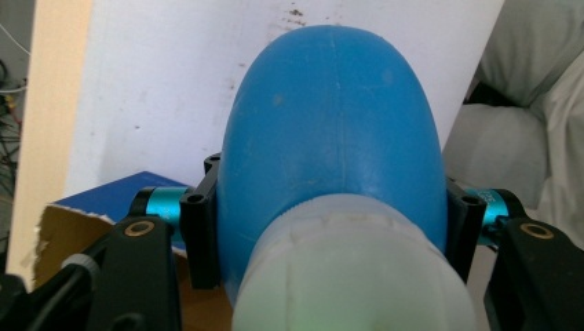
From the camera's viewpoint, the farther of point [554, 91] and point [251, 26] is point [554, 91].
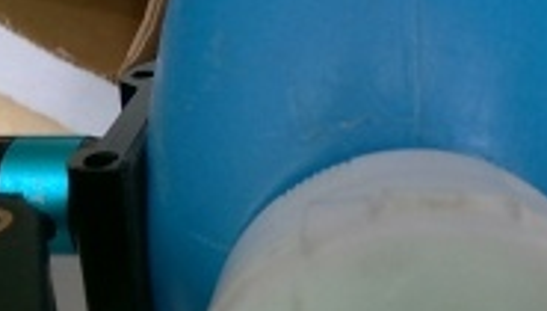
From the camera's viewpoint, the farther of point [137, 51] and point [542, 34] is point [137, 51].
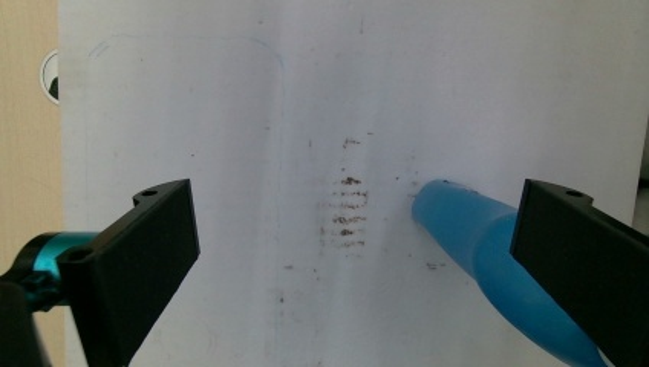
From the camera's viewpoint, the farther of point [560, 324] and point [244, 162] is point [244, 162].
